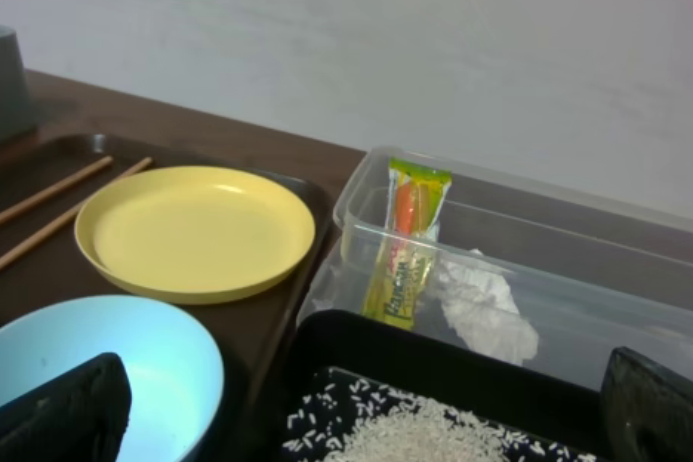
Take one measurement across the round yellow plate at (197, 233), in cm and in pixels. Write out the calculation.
Actual span ≈ 18.0 cm
Opposite edges: (76, 234), (313, 234)
Apparent span = 313 - 76 = 237 px
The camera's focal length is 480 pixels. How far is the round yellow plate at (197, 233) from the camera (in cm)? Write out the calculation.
Distance = focal length · actual span / apparent span = 480 · 18.0 / 237 = 36.5 cm
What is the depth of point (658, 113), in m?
0.521
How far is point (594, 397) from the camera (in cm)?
26.5
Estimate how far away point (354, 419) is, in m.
0.276
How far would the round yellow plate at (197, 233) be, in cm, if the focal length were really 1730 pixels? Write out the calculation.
Distance = focal length · actual span / apparent span = 1730 · 18.0 / 237 = 131.4 cm
